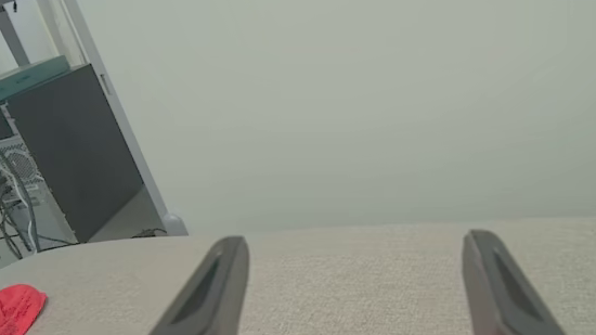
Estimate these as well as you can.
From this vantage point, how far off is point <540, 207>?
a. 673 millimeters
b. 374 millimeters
a
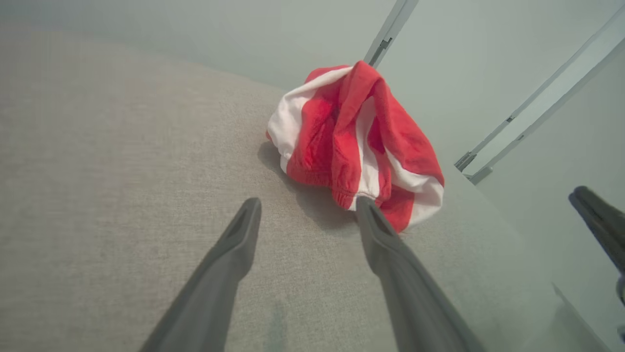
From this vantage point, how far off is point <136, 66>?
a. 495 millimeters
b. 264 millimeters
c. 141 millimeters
b
